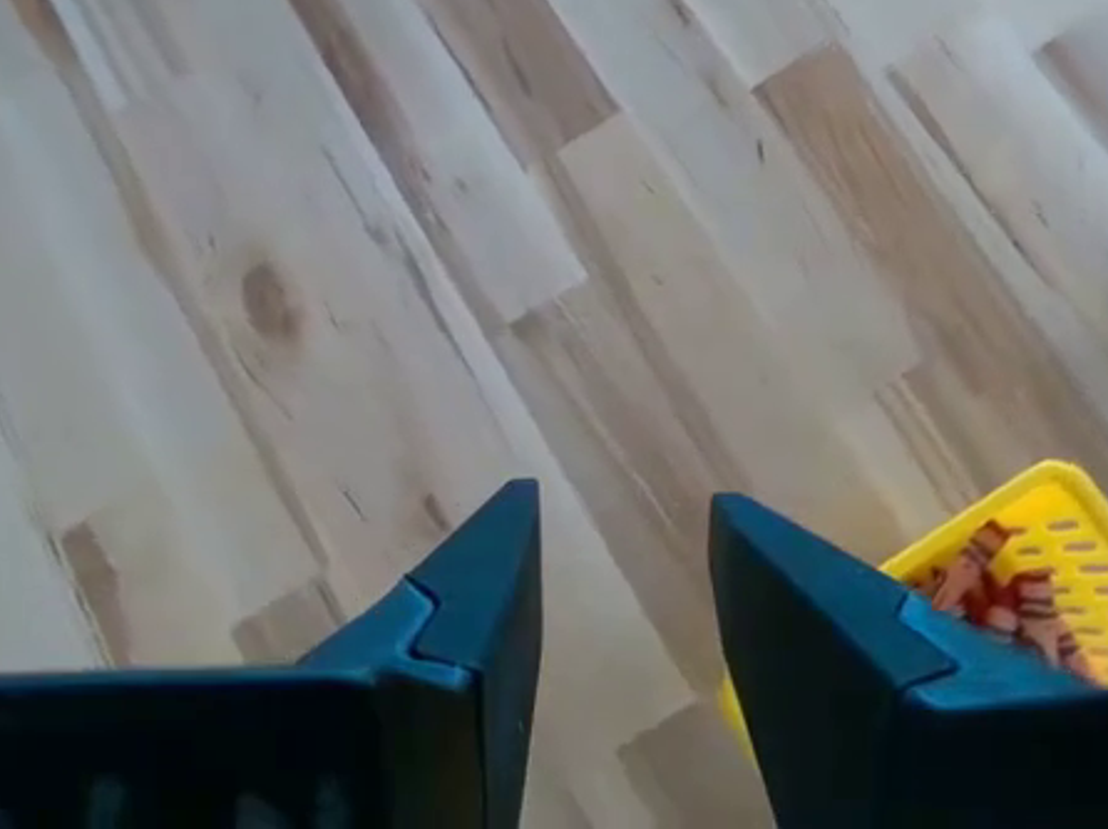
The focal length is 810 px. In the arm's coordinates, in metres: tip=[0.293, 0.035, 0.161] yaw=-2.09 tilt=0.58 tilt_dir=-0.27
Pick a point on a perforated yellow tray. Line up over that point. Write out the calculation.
Perforated yellow tray: pixel (1027, 587)
Spot straight below the gripper: (683, 533)
Offset right in the picture ≈ 0.101 m
Offset up in the picture ≈ -0.016 m
Picture right, in the arm's axes = (cos(yaw), sin(yaw)) = (cos(-2.09), sin(-2.09)) = (-0.496, -0.868)
Picture up, in the arm's axes = (-sin(yaw), cos(yaw)) = (0.868, -0.496)
Move = offset right × picture right + offset up × picture up = 0.101 × (-0.496, -0.868) + (-0.016) × (0.868, -0.496) = (-0.064, -0.080) m
Target = tip + move = (0.293, 0.035) + (-0.064, -0.080) = (0.229, -0.045) m
Length of the move = √((-0.064)² + (-0.080)²) = 0.102 m
Lined up before the move (within 0.02 m)? 0.102 ≥ 0.02, so no
